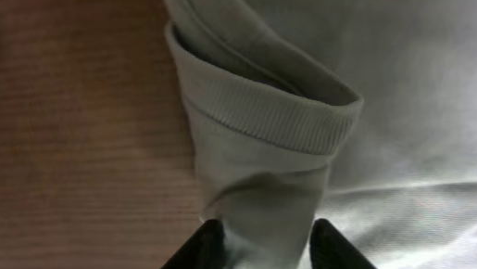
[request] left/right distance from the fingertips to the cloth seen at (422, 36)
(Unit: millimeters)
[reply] 45 mm right
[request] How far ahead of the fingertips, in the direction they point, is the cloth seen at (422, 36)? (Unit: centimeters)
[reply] approximately 1.7 cm
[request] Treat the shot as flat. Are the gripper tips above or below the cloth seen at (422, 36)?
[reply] below
